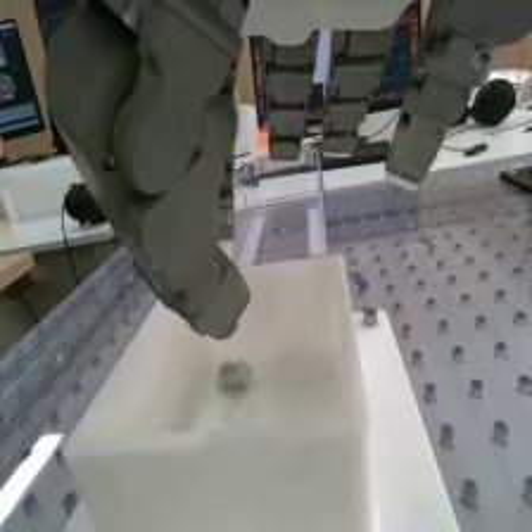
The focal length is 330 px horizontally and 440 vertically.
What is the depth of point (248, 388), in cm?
19.2
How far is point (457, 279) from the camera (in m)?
0.261
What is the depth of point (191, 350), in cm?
20.5
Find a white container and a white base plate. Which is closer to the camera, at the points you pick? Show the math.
White container: at (238, 476), depth: about 10.8 cm
White base plate: at (400, 416), depth: about 16.3 cm
Depths: 10.8 < 16.3
Answer: white container
